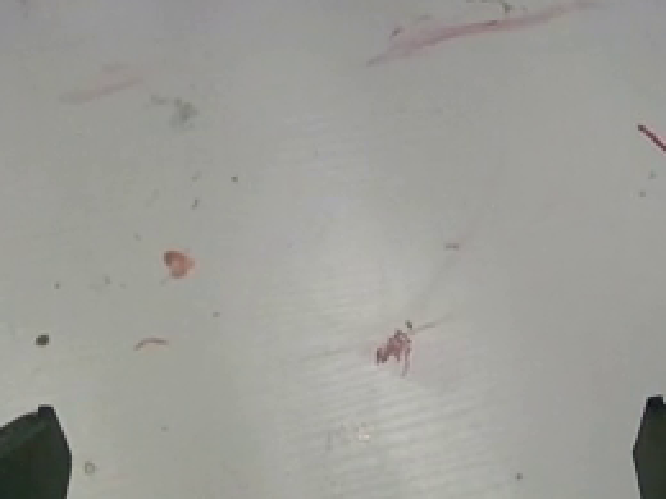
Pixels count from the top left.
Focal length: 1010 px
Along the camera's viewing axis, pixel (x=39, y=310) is 39.0 centimeters out.
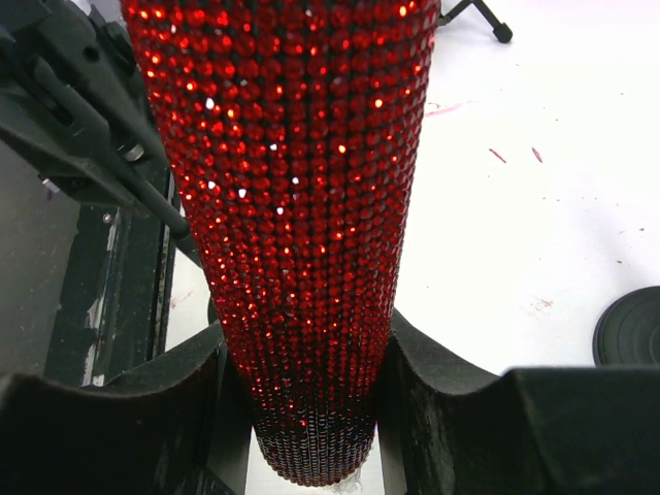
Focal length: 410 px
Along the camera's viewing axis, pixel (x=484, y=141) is 42.0 centimeters out.
